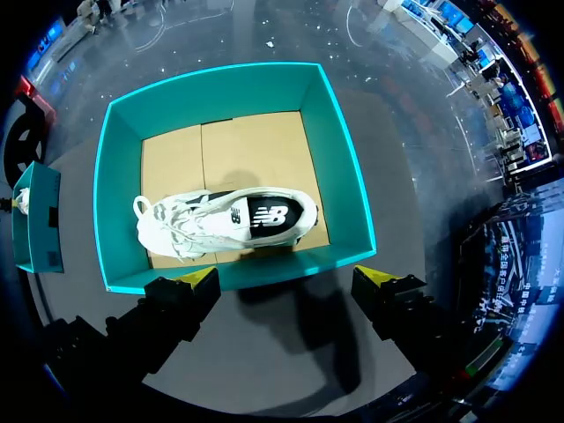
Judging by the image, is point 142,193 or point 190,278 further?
point 142,193

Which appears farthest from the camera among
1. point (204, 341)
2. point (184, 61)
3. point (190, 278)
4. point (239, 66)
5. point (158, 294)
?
point (184, 61)

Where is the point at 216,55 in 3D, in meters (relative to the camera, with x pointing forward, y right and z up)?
(0.374, -0.195, 0.414)

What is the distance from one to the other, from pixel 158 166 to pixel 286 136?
268mm

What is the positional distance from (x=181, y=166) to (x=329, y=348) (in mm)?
485

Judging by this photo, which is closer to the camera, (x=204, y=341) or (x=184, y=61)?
(x=204, y=341)

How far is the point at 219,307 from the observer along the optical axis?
293 mm

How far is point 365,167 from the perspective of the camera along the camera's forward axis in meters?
0.388

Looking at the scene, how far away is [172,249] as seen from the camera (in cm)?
23.2

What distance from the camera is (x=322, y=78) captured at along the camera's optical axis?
0.802 feet

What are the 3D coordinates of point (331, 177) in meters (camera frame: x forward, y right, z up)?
(0.293, 0.073, 0.041)

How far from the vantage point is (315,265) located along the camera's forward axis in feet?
0.653

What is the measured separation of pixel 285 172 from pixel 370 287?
0.286m

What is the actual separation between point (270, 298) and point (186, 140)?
344 millimetres

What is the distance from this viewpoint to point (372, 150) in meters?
0.399

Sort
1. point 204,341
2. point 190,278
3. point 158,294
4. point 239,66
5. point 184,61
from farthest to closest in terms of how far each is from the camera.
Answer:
point 184,61, point 204,341, point 239,66, point 190,278, point 158,294

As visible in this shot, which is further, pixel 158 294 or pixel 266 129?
pixel 266 129

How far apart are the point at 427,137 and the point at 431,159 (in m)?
0.262

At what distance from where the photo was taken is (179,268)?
0.277 meters

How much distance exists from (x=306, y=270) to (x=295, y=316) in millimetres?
190

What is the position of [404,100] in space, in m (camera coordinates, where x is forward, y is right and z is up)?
(1.416, 1.214, 1.046)

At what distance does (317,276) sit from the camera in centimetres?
33.2

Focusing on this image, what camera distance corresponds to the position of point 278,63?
0.230 metres
